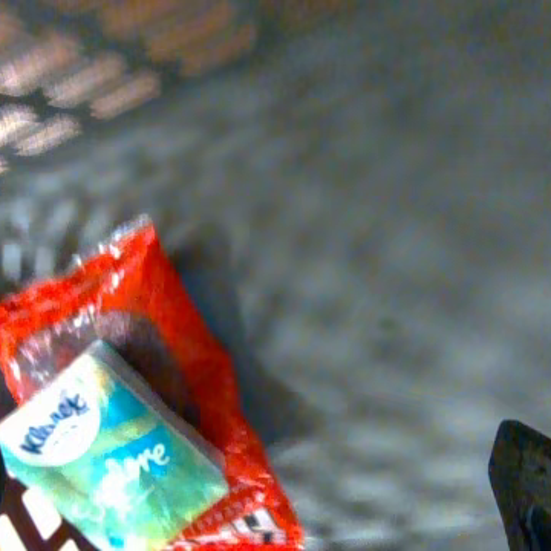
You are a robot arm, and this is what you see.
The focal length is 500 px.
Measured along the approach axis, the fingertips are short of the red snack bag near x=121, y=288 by 106 mm.
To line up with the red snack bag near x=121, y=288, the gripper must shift left.
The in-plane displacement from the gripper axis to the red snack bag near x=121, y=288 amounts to 52 mm left and 20 mm down.
